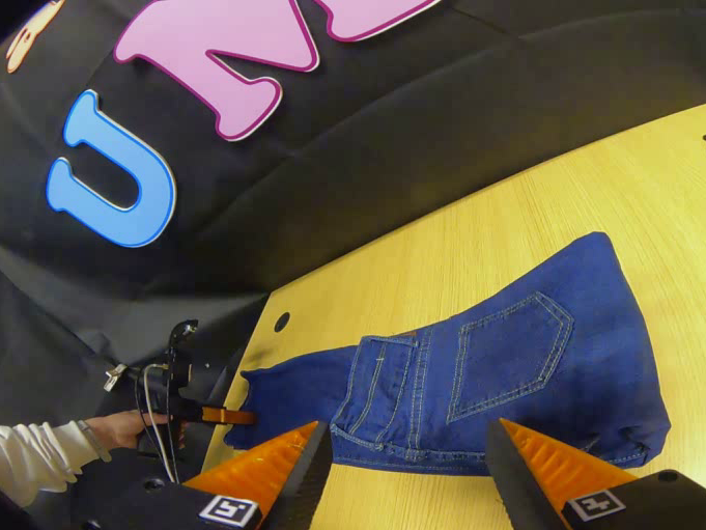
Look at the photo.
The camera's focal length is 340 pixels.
Q: Which of the point at (x=408, y=366) and the point at (x=298, y=187) is at the front, depth-wise?
A: the point at (x=408, y=366)
Q: Which of the point at (x=357, y=210) and the jeans at (x=498, y=388) is at the front, depth-wise?
A: the jeans at (x=498, y=388)
Q: Which of the point at (x=304, y=228) and the point at (x=614, y=143) is at the front, depth-wise?
A: the point at (x=614, y=143)
Q: Which of the point at (x=312, y=297) and the point at (x=329, y=507) is at the front, depth-wise?
A: the point at (x=329, y=507)
